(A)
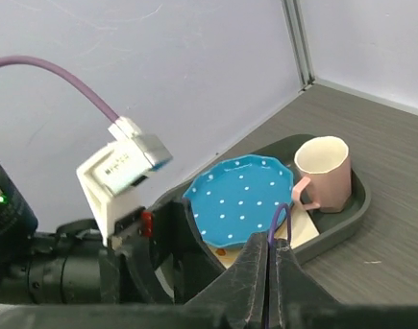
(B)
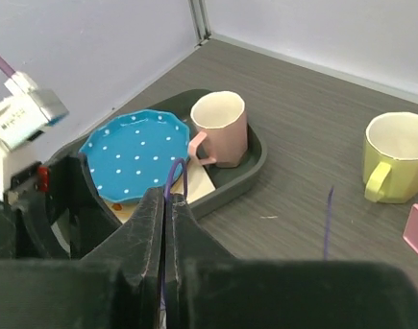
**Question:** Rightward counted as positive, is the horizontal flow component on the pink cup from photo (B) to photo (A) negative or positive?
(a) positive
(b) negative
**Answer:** (a)

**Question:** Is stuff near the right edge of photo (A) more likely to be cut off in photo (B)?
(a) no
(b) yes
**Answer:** (a)

